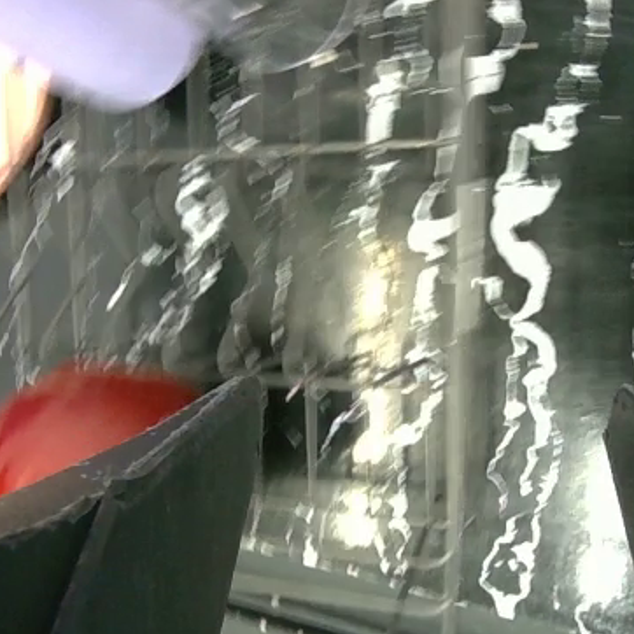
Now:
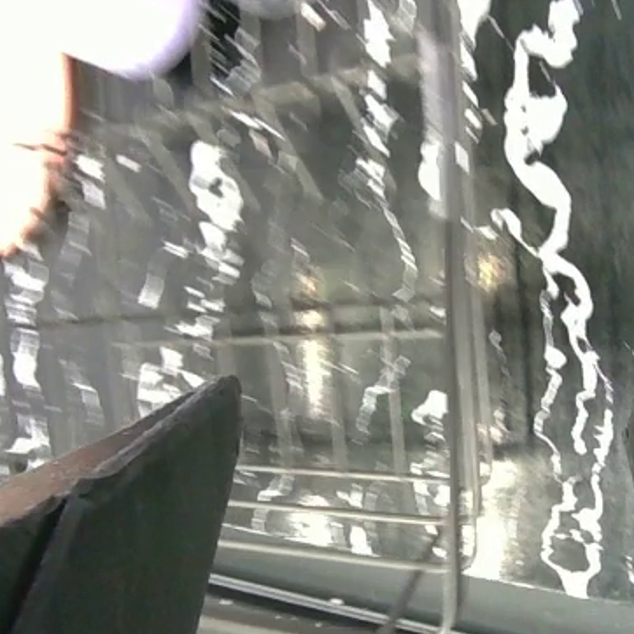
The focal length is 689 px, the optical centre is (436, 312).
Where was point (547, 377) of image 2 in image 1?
[503, 428]
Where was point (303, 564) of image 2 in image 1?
[252, 571]
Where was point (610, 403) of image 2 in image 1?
[557, 455]
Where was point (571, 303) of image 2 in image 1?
[533, 367]
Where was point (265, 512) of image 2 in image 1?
hidden
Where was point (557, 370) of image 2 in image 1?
[514, 422]
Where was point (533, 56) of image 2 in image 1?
[530, 146]
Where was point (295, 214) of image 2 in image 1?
[282, 249]
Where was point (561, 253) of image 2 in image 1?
[531, 321]
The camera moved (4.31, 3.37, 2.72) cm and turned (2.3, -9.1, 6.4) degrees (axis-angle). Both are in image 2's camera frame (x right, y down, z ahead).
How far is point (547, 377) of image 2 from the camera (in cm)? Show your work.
Match in image 1: (503, 428)
Lens distortion: small
With the camera's turn undone = (503, 428) rotated by (-2.3, 9.1, -6.4) degrees = (632, 446)
Disparity in x = 632 - 547 = 85 px
Pixels from centre = 632 - 436 = 196 px
Depth = (focal length * move right - pixels from centre * move ahead) / disparity = (689 * 4.31 - 196 * 2.72) / 85 = (2969.59 - 533.12) / 85 = 2436.47 / 85 = 28.7 cm
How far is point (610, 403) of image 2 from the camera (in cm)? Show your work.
Match in image 1: (557, 455)
Lens distortion: small
With the camera's turn undone = (557, 455) rotated by (-2.3, 9.1, -6.4) degrees = (693, 470)
Disparity in x = 693 - 610 = 83 px
Pixels from centre = 693 - 436 = 257 px
Depth = (focal length * move right - pixels from centre * move ahead) / disparity = (689 * 4.31 - 257 * 2.72) / 83 = (2969.59 - 699.04) / 83 = 2270.55 / 83 = 27.4 cm
